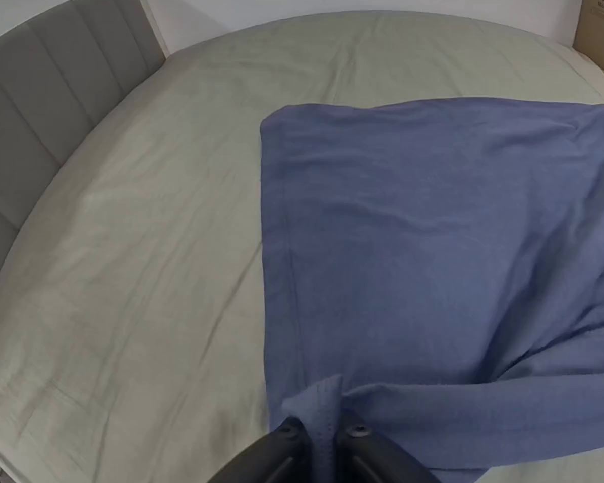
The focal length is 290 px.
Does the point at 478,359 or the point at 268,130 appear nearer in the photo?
the point at 478,359

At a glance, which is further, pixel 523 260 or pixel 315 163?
pixel 315 163

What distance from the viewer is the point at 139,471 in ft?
0.368

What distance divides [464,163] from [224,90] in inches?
13.95

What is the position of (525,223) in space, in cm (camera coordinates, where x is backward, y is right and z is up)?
(-15.9, 15.2, 1.9)

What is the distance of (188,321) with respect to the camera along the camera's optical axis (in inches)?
6.69

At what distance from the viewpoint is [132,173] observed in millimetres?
312

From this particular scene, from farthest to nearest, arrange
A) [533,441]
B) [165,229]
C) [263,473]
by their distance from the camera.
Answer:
[165,229], [533,441], [263,473]

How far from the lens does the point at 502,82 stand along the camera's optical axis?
1.027 ft

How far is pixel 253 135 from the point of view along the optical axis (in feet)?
0.945

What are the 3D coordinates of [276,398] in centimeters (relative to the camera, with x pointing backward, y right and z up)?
(-12.9, -1.4, -7.8)

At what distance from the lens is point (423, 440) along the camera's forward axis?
9.4 cm

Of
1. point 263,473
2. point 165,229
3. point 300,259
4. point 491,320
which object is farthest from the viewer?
point 165,229

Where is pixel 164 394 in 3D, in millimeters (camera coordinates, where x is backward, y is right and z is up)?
(-142, -84, -87)

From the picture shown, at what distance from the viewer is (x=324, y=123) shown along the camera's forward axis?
0.267m

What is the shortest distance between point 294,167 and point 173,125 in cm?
24.1

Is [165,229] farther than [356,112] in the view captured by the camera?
No

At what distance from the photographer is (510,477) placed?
79mm

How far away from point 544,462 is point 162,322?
24.6cm

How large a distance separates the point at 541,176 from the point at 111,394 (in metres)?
0.371

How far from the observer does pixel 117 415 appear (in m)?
0.137

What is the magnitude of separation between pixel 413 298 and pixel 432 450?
7.9cm

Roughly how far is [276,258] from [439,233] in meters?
0.105
